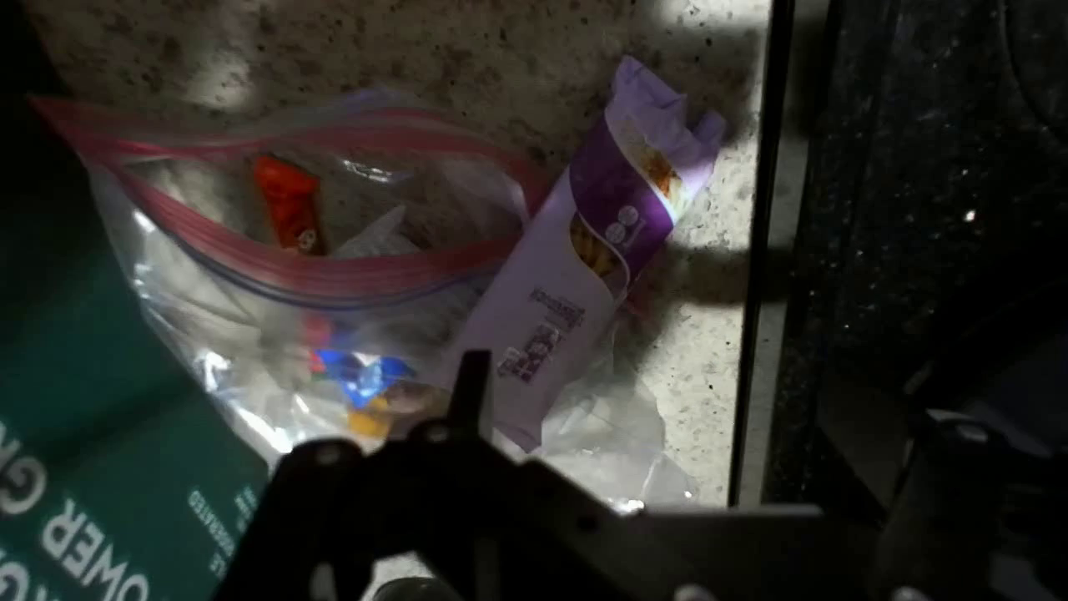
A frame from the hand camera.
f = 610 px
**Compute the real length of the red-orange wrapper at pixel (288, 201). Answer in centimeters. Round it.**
It's 4 centimeters long.

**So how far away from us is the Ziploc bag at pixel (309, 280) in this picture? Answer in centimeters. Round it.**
Looks like 29 centimeters.

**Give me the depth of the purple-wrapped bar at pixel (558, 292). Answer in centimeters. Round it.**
Depth: 24 centimeters.

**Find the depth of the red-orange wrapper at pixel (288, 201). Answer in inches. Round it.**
I'd estimate 11 inches.

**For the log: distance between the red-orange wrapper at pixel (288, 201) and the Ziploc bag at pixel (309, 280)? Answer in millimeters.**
38 millimeters or so.

